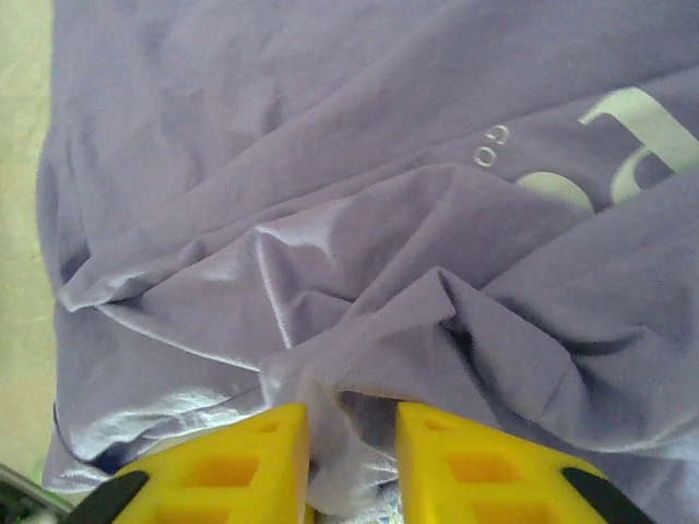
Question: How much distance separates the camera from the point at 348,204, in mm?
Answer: Approximately 169mm.

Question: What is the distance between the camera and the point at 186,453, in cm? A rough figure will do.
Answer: Approximately 7cm.

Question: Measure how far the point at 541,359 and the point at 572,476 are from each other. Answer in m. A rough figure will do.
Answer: Approximately 0.08m.

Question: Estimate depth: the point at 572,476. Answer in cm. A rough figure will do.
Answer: Approximately 6cm.

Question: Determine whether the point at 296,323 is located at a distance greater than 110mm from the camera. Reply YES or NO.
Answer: YES.

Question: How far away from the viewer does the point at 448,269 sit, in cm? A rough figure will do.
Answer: Approximately 16cm.

